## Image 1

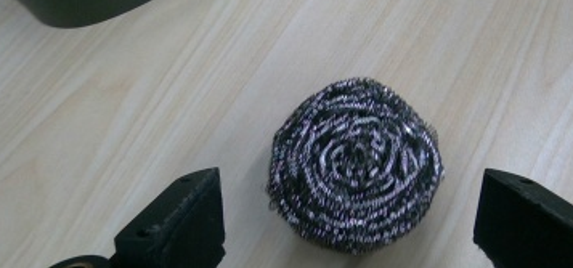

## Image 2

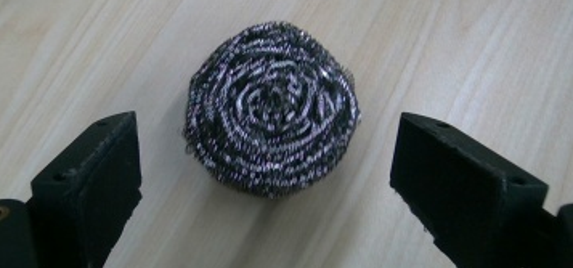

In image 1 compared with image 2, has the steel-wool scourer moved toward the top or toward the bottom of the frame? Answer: Toward the bottom.
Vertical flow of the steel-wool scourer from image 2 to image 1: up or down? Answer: Down.
